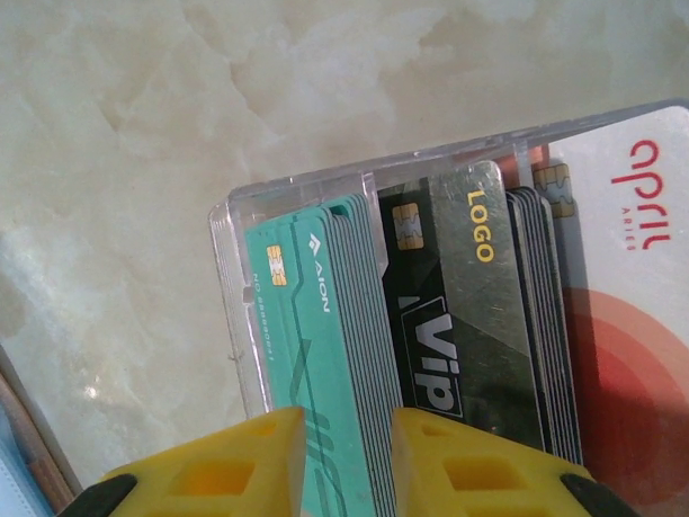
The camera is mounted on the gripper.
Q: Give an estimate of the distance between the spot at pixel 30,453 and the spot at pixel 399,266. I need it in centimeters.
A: 14.4 cm
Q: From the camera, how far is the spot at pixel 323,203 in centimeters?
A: 10.4 cm
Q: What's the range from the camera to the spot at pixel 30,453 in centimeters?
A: 15.1 cm
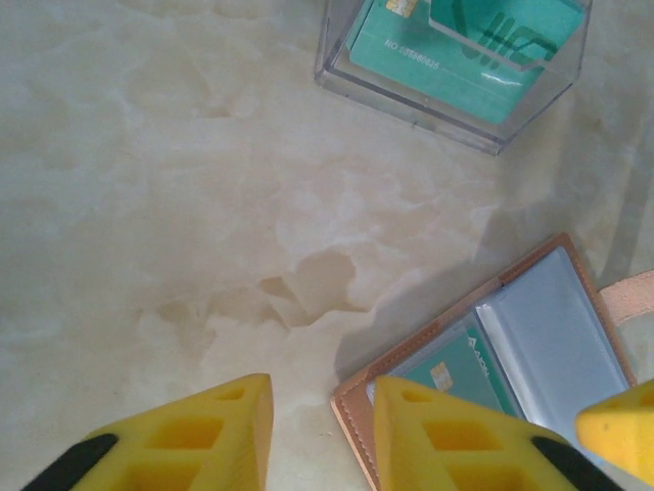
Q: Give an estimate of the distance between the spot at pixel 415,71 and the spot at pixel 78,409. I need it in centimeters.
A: 18.0 cm
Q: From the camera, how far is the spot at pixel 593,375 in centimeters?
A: 20.1 cm
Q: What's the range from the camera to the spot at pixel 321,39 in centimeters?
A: 17.7 cm
